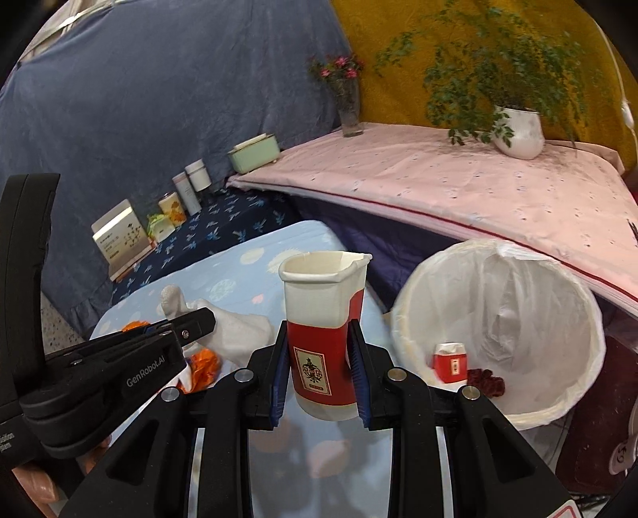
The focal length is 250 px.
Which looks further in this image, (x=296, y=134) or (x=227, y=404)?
(x=296, y=134)

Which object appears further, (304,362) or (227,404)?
(304,362)

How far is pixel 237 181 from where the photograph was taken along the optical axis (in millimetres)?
902

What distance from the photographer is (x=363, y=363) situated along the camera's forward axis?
0.272 ft

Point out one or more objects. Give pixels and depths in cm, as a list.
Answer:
- cup (323, 319): 8.5 cm
- bin (499, 319): 31.9 cm

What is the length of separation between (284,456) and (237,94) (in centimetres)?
118.1

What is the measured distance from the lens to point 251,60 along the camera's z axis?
0.77 metres

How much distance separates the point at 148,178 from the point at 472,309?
1.14 metres

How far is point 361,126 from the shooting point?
3.609ft

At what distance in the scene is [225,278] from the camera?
0.42 meters

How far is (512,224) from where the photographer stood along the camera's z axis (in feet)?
0.87

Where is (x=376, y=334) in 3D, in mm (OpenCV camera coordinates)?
(60, 71, 255)

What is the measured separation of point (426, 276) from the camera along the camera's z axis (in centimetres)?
28.6

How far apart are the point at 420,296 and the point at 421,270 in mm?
32

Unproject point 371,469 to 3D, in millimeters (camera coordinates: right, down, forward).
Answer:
(41, 163, 147)

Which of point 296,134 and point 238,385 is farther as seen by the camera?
point 296,134

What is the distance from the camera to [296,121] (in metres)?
1.05

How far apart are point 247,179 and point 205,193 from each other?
0.27m
